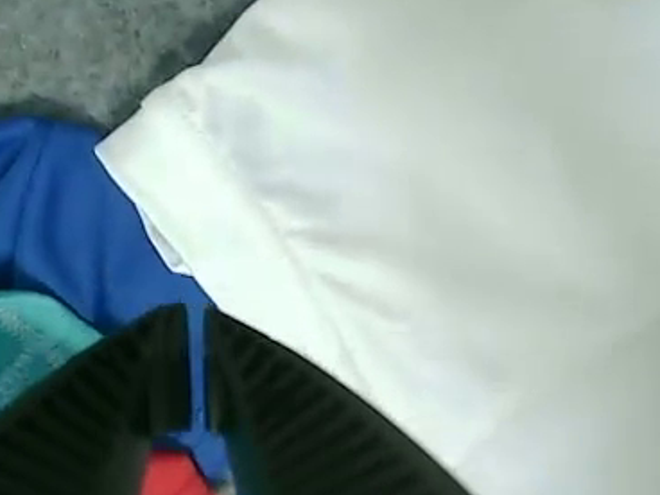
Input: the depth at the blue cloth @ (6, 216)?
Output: 229mm, roughly.
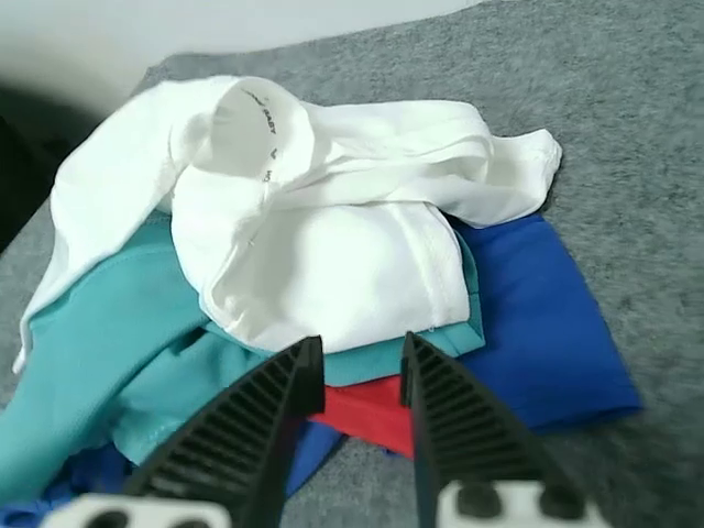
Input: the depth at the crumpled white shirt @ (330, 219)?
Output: 217mm, roughly.
